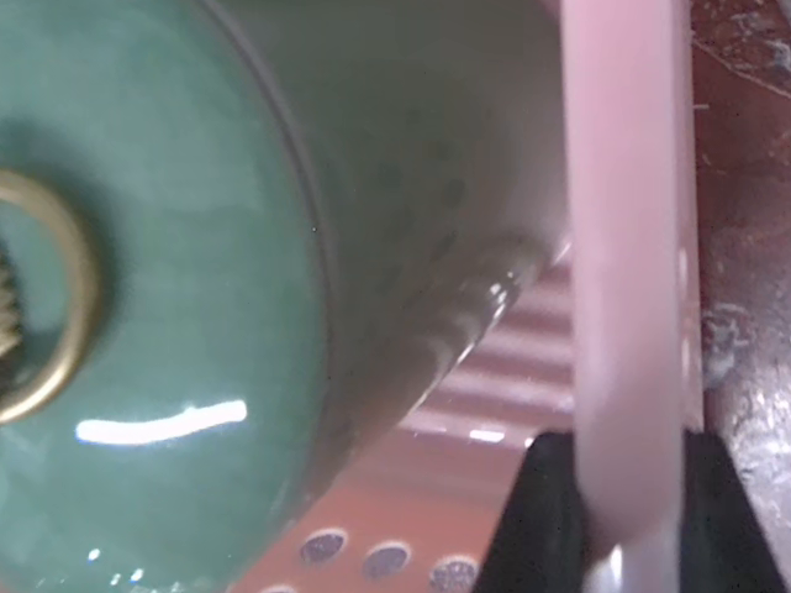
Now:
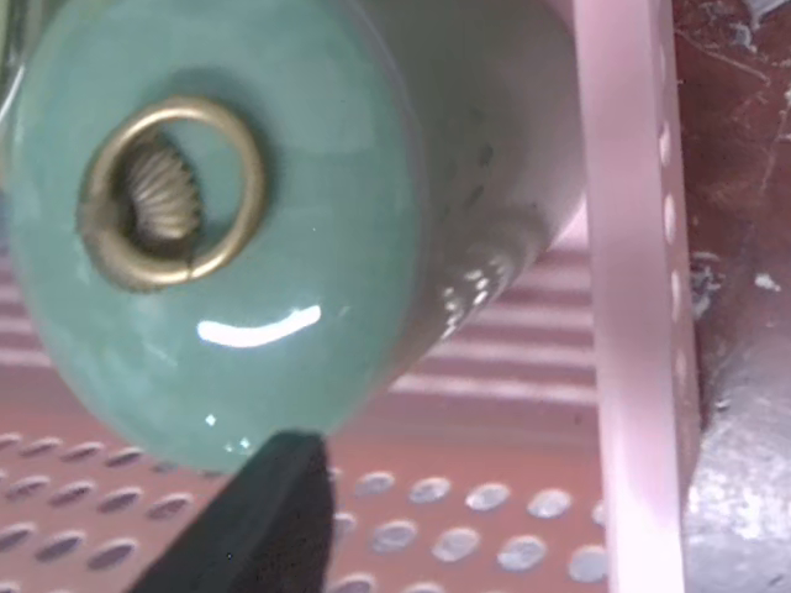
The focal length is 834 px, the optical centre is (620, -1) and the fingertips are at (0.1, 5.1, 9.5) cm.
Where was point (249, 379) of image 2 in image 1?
[137, 500]
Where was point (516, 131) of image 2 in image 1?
[499, 155]
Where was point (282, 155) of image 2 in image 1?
[127, 255]
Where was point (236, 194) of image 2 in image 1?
[61, 309]
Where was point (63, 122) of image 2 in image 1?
out of view
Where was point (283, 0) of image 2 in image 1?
[147, 34]
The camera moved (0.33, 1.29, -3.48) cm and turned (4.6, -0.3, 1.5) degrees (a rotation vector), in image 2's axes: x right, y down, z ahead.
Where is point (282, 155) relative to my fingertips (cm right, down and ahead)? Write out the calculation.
Match in image 1: (127, 255)
Lens distortion: small
With the camera's turn undone = (127, 255) rotated by (-4.6, 0.3, -1.5) degrees = (127, 343)
Parallax in y = 343 − 155 = 188 px
Pixels from centre = 343 − (-1) = 344 px
Depth = (focal length × move down − pixels from centre × move ahead) / parallax = (834 × 1.29 − 344 × (-3.48)) / 188 = (1075.86 − (-1197.12)) / 188 = 2272.98 / 188 = 12.1 cm
Right of the camera ≈ -4.9 cm
Down from the camera ≈ 2.1 cm
From the fingertips = (right, down, depth) − fingertips = (-4.9, 2.1, 12.1) − (0.1, 5.1, 9.5) = (-5.0, -3.0, 2.6) cm
If I closed now, would that point be between the fingertips? no
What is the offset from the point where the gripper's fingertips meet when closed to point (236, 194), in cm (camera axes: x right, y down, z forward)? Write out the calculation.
Match in image 1: (61, 309)
Lens distortion: small
With the camera's turn undone = (61, 309) rotated by (-4.6, 0.3, -1.5) degrees = (57, 402)
Parallax in y = 402 − 194 = 208 px
Pixels from centre = 402 − (-1) = 403 px
Depth = (focal length × move down − pixels from centre × move ahead) / parallax = (834 × 1.29 − 403 × (-3.48)) / 208 = (1075.86 − (-1402.44)) / 208 = 2478.3 / 208 = 11.9 cm
Right of the camera ≈ -5.5 cm
Down from the camera ≈ 2.6 cm
From the fingertips = (right, down, depth) − fingertips = (-5.5, 2.6, 11.9) − (0.1, 5.1, 9.5) = (-5.6, -2.5, 2.4) cm
If I closed now, would that point be between the fingertips? no
